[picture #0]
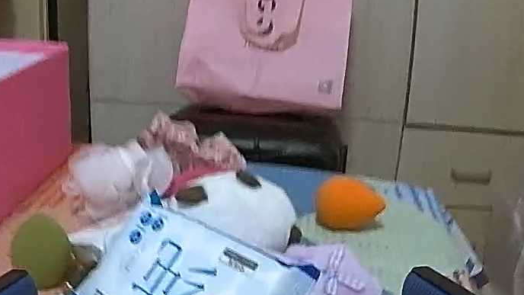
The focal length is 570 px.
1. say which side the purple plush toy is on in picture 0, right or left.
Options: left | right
right
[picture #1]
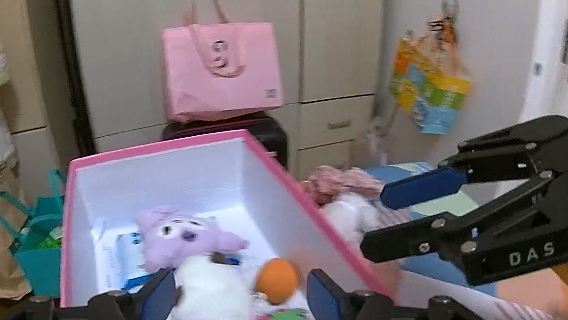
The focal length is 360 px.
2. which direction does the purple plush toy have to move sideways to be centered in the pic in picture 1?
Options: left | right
right
